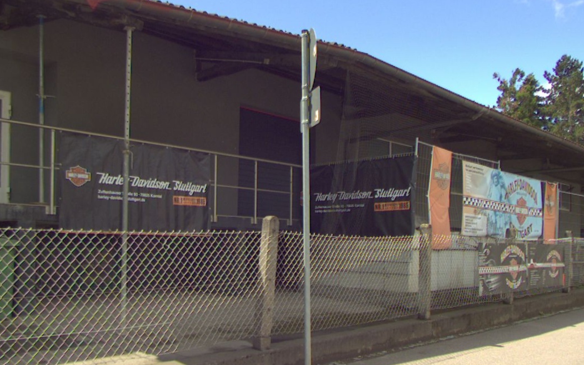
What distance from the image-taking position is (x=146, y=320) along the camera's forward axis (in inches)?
276

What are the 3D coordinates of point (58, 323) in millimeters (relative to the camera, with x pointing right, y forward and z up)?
(-2898, 6452, -1670)

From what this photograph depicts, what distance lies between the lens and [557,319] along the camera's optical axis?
998 centimetres

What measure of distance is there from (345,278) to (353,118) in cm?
619

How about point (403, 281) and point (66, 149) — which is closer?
point (66, 149)

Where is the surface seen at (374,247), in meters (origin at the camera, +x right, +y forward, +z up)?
(1.46, 10.07, -1.13)

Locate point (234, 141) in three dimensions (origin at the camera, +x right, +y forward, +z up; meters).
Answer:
(-1.30, 12.17, 0.86)

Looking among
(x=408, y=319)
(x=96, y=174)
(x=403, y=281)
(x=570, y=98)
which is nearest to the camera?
(x=408, y=319)

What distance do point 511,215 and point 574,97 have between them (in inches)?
2422

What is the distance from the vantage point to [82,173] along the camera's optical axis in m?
7.71

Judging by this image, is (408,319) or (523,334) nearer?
(408,319)

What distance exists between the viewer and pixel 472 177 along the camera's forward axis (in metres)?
11.3

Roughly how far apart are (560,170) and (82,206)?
21.7 metres

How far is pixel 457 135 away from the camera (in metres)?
18.4

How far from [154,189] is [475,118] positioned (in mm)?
9966

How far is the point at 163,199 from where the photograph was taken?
8717 millimetres

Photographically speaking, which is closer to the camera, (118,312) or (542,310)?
(118,312)

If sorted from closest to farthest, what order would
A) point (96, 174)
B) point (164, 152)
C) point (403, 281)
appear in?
point (96, 174), point (164, 152), point (403, 281)

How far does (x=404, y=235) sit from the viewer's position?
31.7ft

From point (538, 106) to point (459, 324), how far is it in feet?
215

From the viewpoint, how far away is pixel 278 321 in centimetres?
752

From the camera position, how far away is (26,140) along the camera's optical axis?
920cm

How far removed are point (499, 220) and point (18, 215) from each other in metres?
9.45
